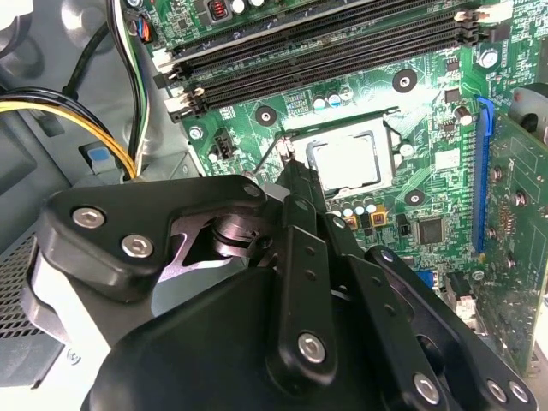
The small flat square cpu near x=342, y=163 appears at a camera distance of 19.8 cm.
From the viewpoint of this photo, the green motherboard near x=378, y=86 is 17.7 cm away.
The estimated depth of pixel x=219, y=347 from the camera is 6.3 cm.
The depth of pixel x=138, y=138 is 19.7 cm.
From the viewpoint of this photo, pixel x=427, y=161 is 19.9 cm away.
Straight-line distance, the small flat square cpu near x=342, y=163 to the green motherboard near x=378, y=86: 4.5 cm.
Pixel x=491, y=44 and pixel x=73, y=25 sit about 21.6 cm from each other.
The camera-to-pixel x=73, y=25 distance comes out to 18.3 cm.
